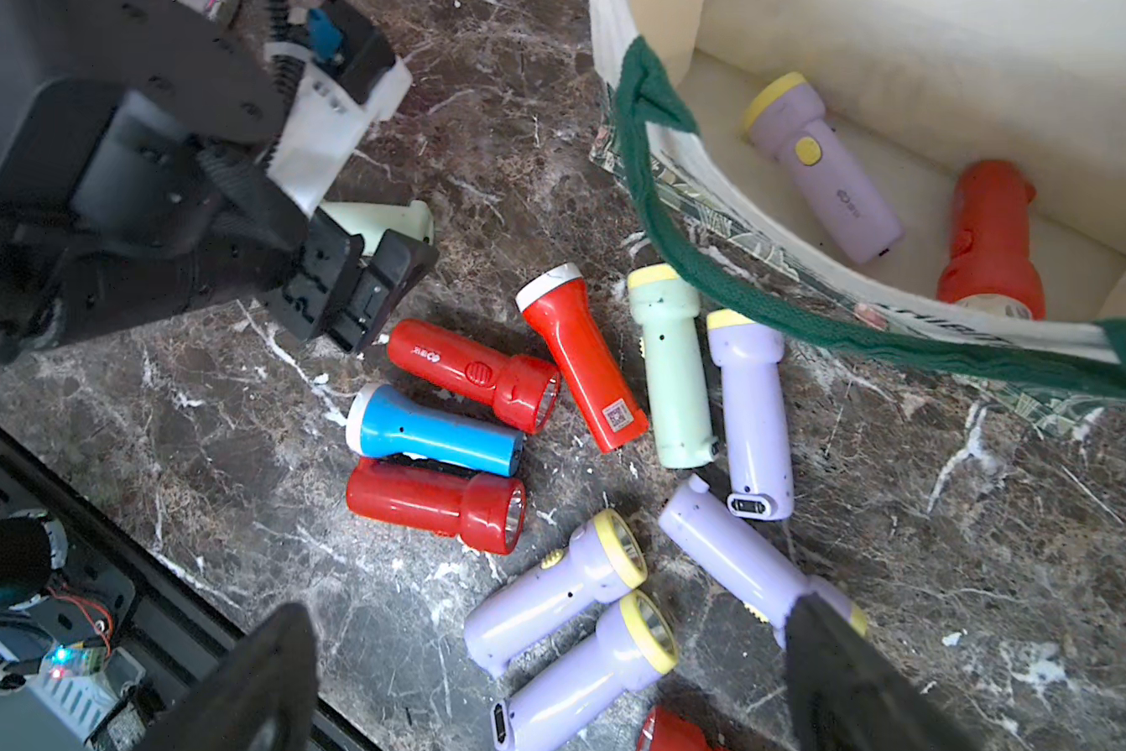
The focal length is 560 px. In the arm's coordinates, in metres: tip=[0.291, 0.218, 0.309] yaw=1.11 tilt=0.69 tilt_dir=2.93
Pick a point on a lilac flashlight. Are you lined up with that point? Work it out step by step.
Lilac flashlight: pixel (627, 654)
Spot straight below the gripper: (637, 482)
Gap right in the picture ≈ -0.006 m
Gap up in the picture ≈ -0.088 m
Picture right, in the arm's axes = (cos(yaw), sin(yaw)) = (cos(1.11), sin(1.11)) = (0.445, 0.896)
Picture up, in the arm's axes = (-sin(yaw), cos(yaw)) = (-0.896, 0.445)
Move = gap right × picture right + gap up × picture up = -0.006 × (0.445, 0.896) + (-0.088) × (-0.896, 0.445) = (0.076, -0.045) m
New position = tip + move = (0.291, 0.218) + (0.076, -0.045) = (0.367, 0.173) m
Length of the move = √(0.076² + (-0.045)²) = 0.088 m
Lined up (within 0.02 m)? 0.088 ≥ 0.02, so no
